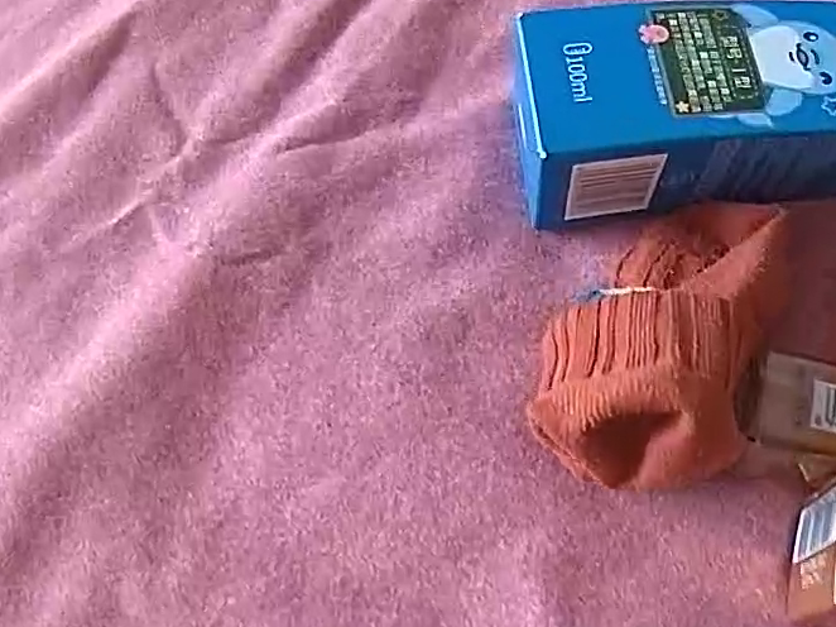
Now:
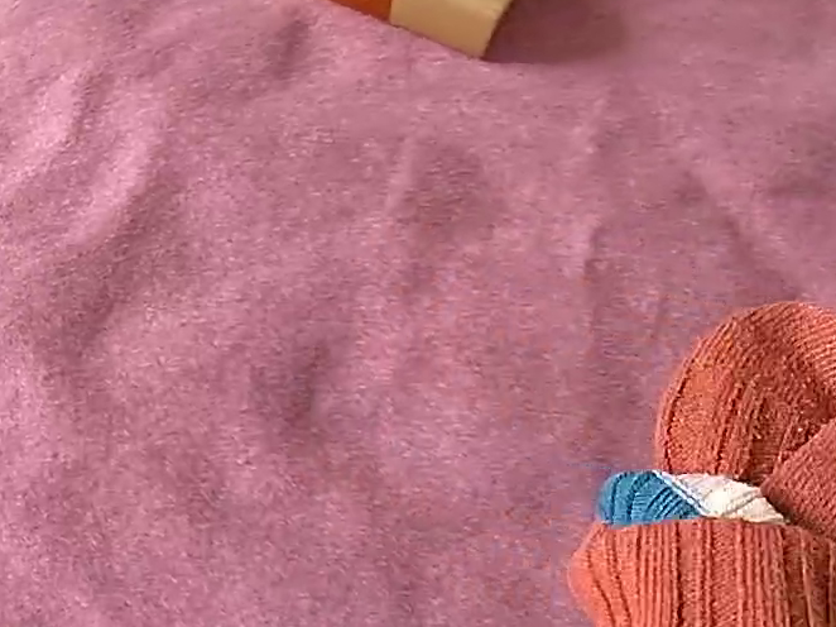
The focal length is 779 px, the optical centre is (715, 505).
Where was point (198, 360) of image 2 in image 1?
out of view
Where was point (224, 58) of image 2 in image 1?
[722, 549]
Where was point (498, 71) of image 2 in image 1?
out of view
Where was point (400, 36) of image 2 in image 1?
out of view
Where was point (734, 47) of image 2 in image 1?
out of view
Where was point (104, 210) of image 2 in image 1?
out of view
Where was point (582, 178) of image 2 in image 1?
out of view
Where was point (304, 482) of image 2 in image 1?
out of view
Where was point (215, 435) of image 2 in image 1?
out of view
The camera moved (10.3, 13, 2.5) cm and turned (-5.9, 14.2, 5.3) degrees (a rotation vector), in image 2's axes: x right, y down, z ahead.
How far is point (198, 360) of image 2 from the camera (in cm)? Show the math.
Same point in image 1: out of view, so can't triangulate
Depth ≈ 17.4 cm
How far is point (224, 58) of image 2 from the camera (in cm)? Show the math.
Same point in image 1: (722, 549)
Lens distortion: too large to triangulate
Depth ≈ 17.5 cm
